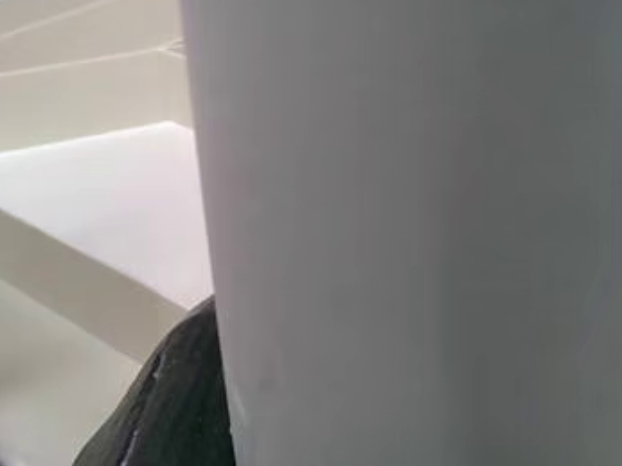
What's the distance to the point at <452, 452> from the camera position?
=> 5.2 cm.
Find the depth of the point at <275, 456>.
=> 5.7 cm.
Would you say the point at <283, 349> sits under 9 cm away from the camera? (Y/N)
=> Y.
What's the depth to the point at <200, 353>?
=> 6.9 cm.
